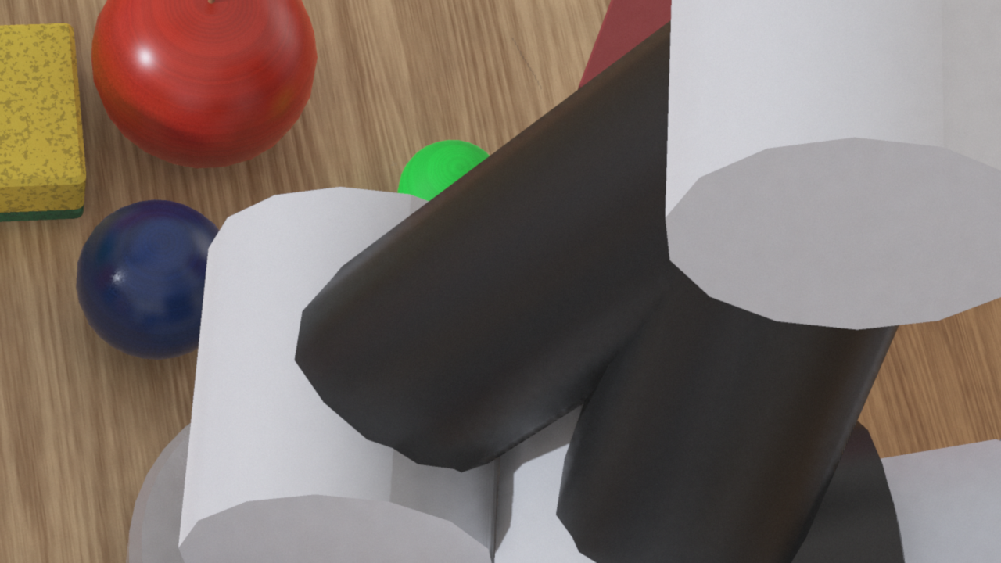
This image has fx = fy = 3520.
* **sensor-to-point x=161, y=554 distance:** 119cm
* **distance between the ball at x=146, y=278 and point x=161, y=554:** 10cm
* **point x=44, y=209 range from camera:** 127cm
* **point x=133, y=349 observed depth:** 123cm
